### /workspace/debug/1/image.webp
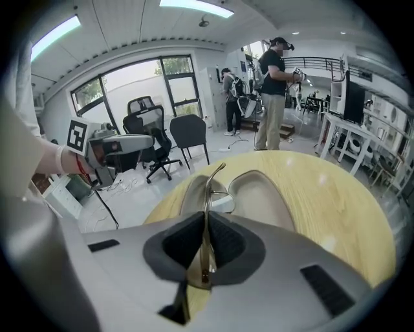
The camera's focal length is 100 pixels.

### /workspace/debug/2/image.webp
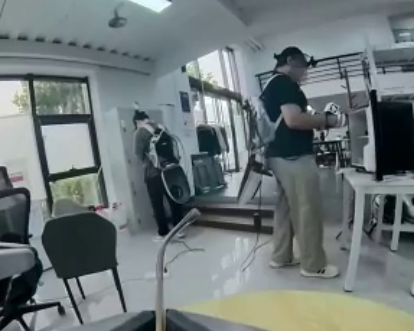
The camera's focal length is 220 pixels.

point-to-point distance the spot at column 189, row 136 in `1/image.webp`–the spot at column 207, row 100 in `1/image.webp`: 1.99 meters
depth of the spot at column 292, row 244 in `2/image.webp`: 1.74 meters
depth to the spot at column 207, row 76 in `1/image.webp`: 1.99 meters
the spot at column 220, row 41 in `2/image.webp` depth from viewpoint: 3.20 meters
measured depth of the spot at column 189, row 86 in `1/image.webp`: 2.48 meters
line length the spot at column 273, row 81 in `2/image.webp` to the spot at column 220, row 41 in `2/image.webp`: 2.17 meters
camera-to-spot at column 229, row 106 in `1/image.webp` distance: 2.07 meters
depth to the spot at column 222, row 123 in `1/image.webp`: 2.80 meters
